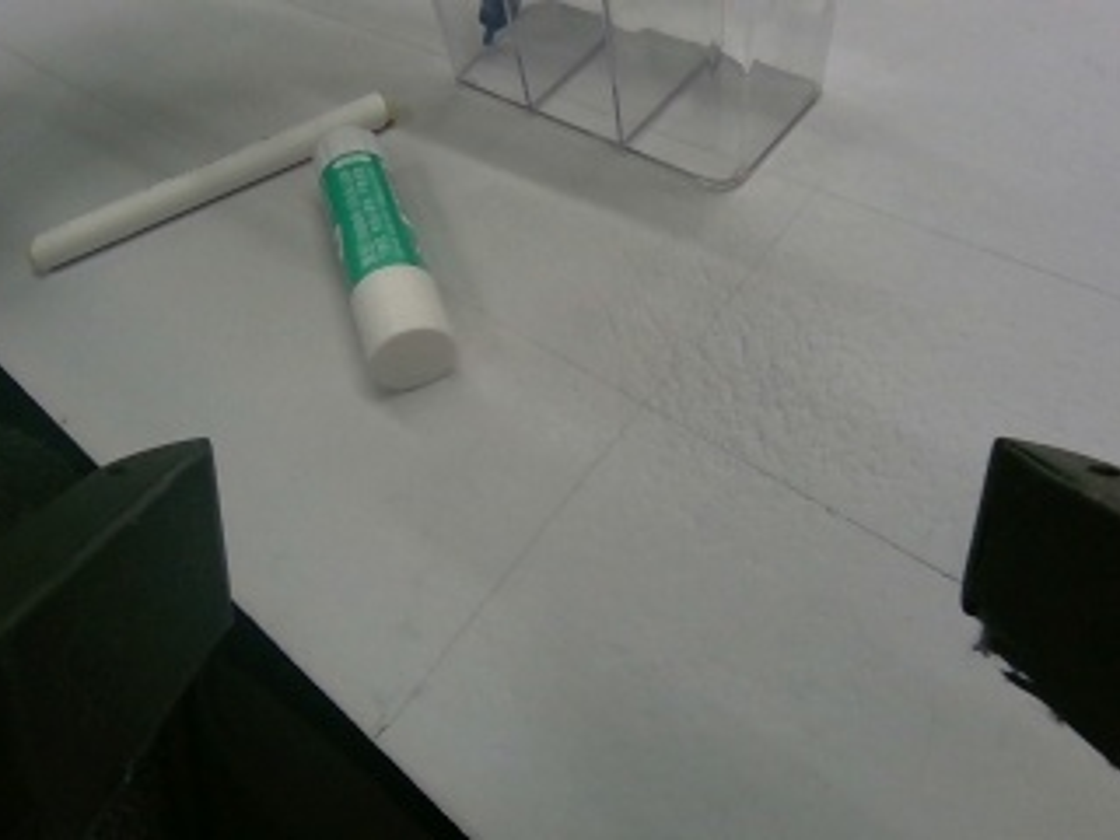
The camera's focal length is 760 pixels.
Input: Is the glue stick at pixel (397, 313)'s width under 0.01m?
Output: no
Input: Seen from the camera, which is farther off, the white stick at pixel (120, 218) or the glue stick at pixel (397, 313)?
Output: white stick
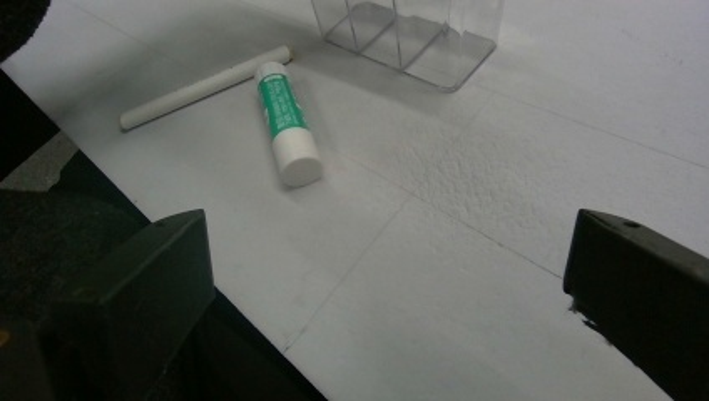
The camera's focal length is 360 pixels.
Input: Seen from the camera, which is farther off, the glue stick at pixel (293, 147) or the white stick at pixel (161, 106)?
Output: white stick
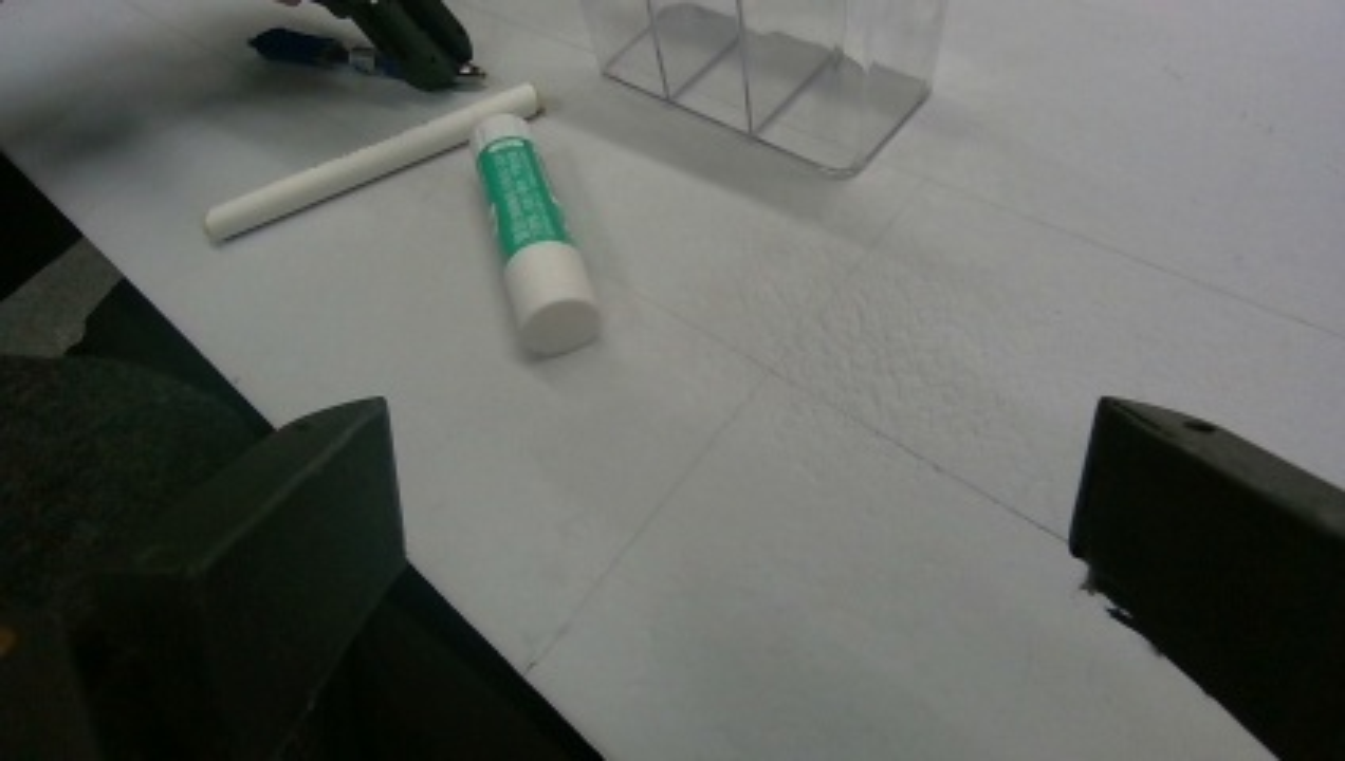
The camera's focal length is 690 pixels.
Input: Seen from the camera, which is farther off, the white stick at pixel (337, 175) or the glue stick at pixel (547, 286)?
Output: white stick
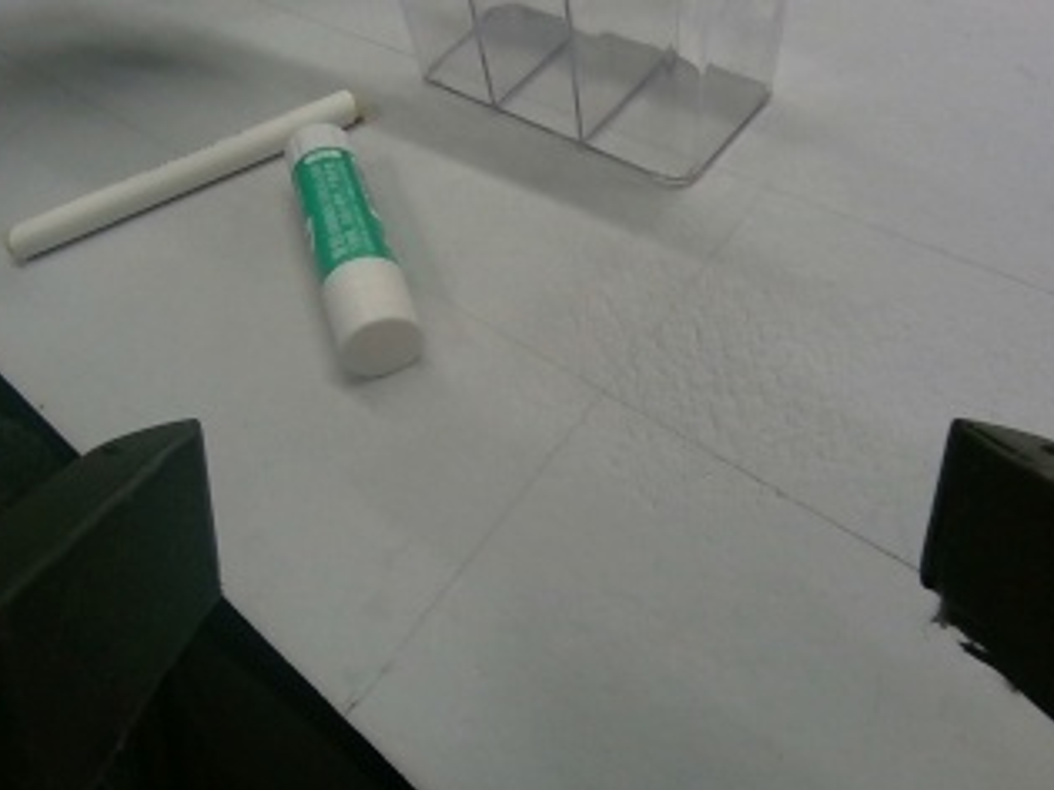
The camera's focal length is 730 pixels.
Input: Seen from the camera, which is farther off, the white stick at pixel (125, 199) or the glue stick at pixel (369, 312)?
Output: white stick
